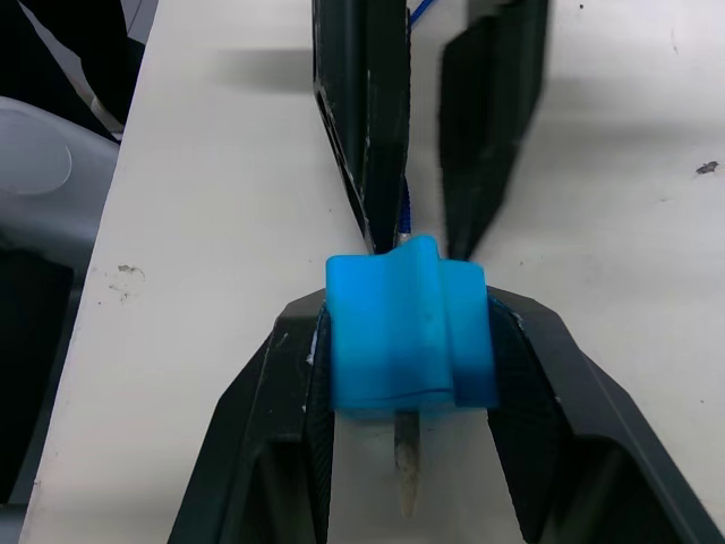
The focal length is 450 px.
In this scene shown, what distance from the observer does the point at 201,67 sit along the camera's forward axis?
141 millimetres

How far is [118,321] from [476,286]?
0.278ft

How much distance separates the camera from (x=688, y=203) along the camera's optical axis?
0.386 feet

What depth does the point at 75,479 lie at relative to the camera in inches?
3.67

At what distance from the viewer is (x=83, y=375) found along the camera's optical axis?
10.2 cm

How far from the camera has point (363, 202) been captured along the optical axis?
0.307ft

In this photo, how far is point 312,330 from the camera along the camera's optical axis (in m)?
0.07

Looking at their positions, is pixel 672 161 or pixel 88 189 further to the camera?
pixel 88 189

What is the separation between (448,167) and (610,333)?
2.14 inches

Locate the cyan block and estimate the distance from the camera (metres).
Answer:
(408, 333), 0.075 metres

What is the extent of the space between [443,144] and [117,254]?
88mm

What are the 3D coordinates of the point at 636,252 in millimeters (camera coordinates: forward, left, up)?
(111, -70, 4)

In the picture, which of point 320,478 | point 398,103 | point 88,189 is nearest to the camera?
point 320,478

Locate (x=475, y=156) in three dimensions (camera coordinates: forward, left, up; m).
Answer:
(0.096, -0.025, 0.024)

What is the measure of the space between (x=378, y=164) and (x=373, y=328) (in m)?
0.03

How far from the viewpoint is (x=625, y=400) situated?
0.06 m

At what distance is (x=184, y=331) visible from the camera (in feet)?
0.35

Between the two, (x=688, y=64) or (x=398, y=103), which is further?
(x=688, y=64)
